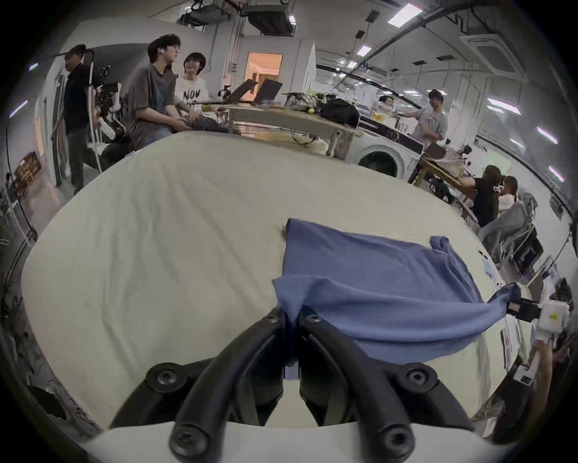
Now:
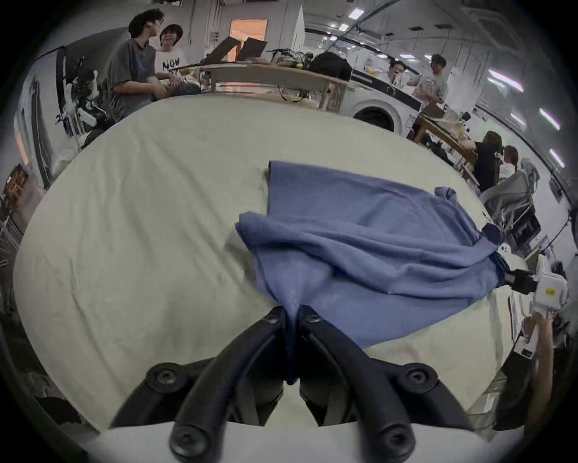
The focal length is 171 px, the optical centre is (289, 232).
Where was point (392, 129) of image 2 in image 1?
[395, 173]
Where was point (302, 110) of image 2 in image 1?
[314, 159]
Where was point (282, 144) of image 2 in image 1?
[296, 199]
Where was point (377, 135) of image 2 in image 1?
[380, 184]
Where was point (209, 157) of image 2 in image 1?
[233, 209]
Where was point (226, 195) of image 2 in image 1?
[249, 249]
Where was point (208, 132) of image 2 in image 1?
[230, 180]
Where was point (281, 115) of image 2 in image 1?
[294, 165]
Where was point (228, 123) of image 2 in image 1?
[247, 171]
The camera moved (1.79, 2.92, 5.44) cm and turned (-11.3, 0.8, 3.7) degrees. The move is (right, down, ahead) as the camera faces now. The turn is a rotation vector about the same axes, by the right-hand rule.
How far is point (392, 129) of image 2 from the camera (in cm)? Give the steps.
Match in image 1: (395, 173)
Lens distortion: too large to triangulate
Depth by eye ≈ 99.8 cm
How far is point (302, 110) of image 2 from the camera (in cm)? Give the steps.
Match in image 1: (314, 159)
Lens distortion: too large to triangulate
Depth by eye ≈ 58.7 cm
